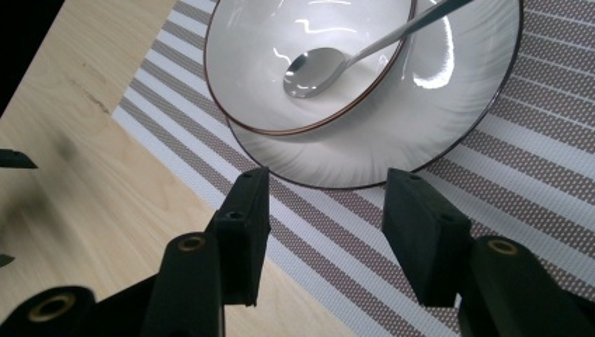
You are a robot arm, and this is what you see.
the spoon seen at (330, 63) distance to camera = 7.4 inches.
the spot at (350, 287) range from camera = 7.3 inches.
range the bowl seen at (246, 63) to the spot at (299, 45) = 1.5 inches.
further back: the spot at (389, 70) or the bowl seen at (246, 63) = The bowl seen at (246, 63).
camera depth of the spot at (160, 30) = 12.3 inches.
the spot at (299, 45) camera range = 7.8 inches.
measured depth of the spot at (487, 89) = 5.9 inches.
the spot at (569, 228) observed depth = 5.9 inches.
